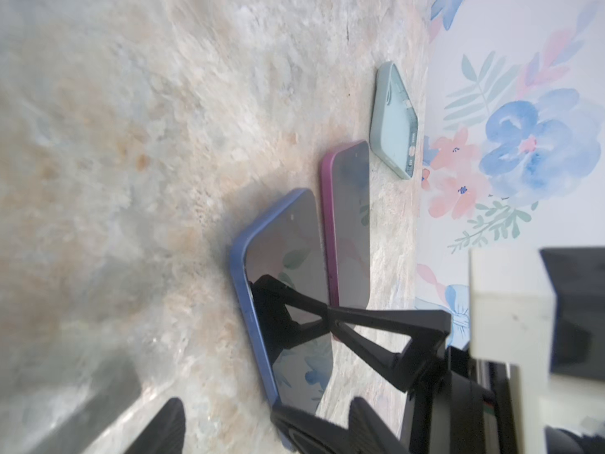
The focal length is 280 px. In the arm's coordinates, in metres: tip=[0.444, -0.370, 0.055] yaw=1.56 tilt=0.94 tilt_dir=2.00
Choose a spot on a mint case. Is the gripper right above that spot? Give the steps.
Mint case: pixel (392, 123)
Going straight down, the gripper lands at: (193, 374)
Gap right in the picture ≈ 0.237 m
Gap up in the picture ≈ 0.151 m
Picture right, in the arm's axes = (cos(yaw), sin(yaw)) = (cos(1.56), sin(1.56)) = (0.011, 1.000)
Picture up, in the arm's axes = (-sin(yaw), cos(yaw)) = (-1.000, 0.011)
Move = gap right × picture right + gap up × picture up = 0.237 × (0.011, 1.000) + 0.151 × (-1.000, 0.011) = (-0.148, 0.239) m
New position = tip + move = (0.444, -0.370) + (-0.148, 0.239) = (0.296, -0.131) m
Distance to move = √((-0.148)² + 0.239²) = 0.281 m
Lined up (within 0.02 m)? 0.281 ≥ 0.02, so no
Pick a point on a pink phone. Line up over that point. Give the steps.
Pink phone: pixel (347, 222)
Going straight down, the gripper lands at: (193, 374)
Gap right in the picture ≈ 0.133 m
Gap up in the picture ≈ 0.058 m
Picture right, in the arm's axes = (cos(yaw), sin(yaw)) = (cos(1.56), sin(1.56)) = (0.011, 1.000)
Picture up, in the arm's axes = (-sin(yaw), cos(yaw)) = (-1.000, 0.011)
Move = gap right × picture right + gap up × picture up = 0.133 × (0.011, 1.000) + 0.058 × (-1.000, 0.011) = (-0.057, 0.134) m
New position = tip + move = (0.444, -0.370) + (-0.057, 0.134) = (0.387, -0.236) m
Distance to move = √((-0.057)² + 0.134²) = 0.146 m
Lined up before the move (within 0.02 m)? 0.146 ≥ 0.02, so no
